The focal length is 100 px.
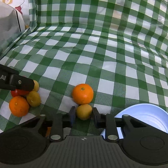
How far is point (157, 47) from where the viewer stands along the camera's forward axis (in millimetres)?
318

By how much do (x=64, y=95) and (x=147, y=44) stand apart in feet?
1.300

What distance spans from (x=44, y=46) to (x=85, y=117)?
23.9 centimetres

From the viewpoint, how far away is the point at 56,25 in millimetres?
355

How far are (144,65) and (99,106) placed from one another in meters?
0.199

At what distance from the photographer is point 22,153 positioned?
0.033m

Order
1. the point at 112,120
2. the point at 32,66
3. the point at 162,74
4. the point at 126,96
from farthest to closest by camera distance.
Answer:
the point at 162,74
the point at 32,66
the point at 126,96
the point at 112,120

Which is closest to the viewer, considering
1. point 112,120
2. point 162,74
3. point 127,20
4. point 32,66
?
point 112,120

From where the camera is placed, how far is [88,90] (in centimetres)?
16.8

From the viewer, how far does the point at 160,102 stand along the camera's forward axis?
7.16 inches

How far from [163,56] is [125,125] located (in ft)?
1.330

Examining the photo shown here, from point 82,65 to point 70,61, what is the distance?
0.032 meters

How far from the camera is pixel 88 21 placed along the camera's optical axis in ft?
1.078

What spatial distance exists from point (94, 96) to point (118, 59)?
140mm

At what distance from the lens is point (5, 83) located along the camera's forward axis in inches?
2.58

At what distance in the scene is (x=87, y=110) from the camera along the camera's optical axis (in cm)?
13.4

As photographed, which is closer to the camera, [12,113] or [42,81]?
[12,113]

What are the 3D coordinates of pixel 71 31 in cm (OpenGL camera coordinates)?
(-4.7, 20.2, -33.2)

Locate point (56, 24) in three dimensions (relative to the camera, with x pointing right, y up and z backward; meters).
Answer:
(-0.120, 0.262, -0.353)

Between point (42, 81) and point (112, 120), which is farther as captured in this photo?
point (42, 81)

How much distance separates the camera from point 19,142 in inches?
1.59

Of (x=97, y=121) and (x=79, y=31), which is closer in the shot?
(x=97, y=121)

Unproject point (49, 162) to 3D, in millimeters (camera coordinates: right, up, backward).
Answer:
(-17, -38, -33)
